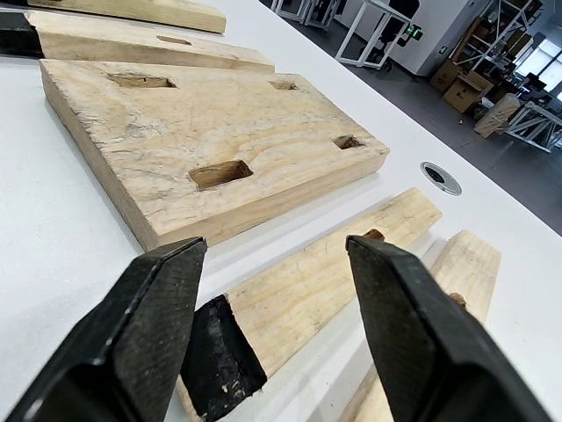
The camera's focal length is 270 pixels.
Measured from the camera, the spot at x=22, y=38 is 170 mm away.
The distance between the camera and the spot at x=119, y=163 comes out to 126 mm.
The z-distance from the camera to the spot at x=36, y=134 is 150 mm.
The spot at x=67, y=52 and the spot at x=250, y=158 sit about 159 mm from each other.
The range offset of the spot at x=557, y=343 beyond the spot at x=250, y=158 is 50 mm.
